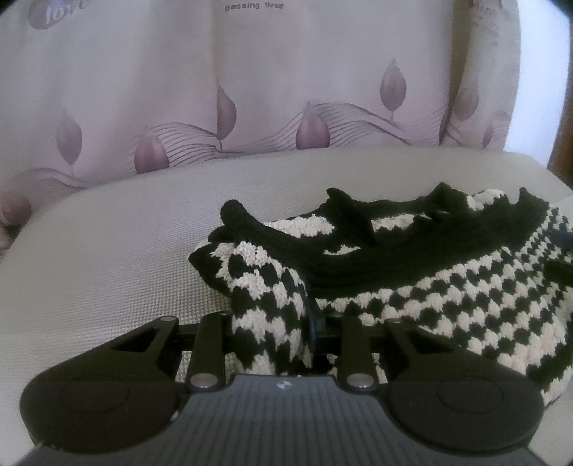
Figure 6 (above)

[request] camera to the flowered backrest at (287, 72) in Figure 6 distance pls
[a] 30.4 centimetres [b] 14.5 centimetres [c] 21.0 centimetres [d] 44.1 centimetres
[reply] a
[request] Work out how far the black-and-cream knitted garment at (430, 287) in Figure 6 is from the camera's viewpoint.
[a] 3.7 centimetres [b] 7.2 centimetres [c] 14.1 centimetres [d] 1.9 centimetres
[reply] c
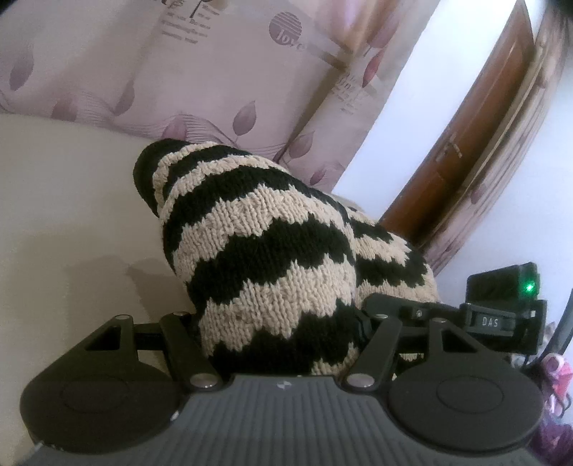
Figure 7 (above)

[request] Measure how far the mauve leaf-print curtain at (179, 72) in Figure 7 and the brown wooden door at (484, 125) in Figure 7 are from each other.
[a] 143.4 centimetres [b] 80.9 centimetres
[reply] a
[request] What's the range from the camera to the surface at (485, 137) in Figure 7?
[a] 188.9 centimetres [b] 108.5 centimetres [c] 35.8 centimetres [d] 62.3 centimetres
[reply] b
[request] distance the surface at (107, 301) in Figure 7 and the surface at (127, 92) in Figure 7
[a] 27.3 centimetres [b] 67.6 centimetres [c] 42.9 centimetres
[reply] c
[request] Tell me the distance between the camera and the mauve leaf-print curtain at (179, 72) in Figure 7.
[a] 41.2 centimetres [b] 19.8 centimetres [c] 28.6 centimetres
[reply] a
